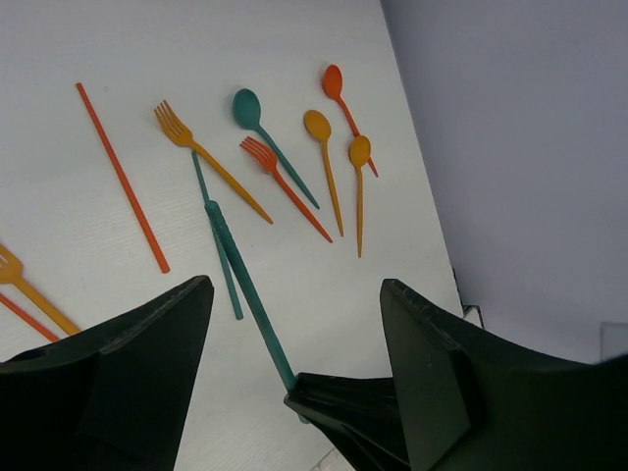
<question>Compared to the orange utensil at 260,151, does the thin orange handle at 123,179 lie to the left or the right in this wrist-camera image?</question>
<answer>Left.</answer>
<question>If the robot moves its gripper to the left, does the gripper head away from the teal spoon at 247,108? Write 1 for yes and 0 for no.</question>
<answer>0</answer>
<question>Is the claw left of the thin teal utensil at 236,304? Write 1 for yes and 0 for no.</question>
<answer>0</answer>
<question>I need the image direction: is the teal spoon at 247,108 up or down from the thin orange handle at 123,179 in this shot?</question>
<answer>Up.</answer>
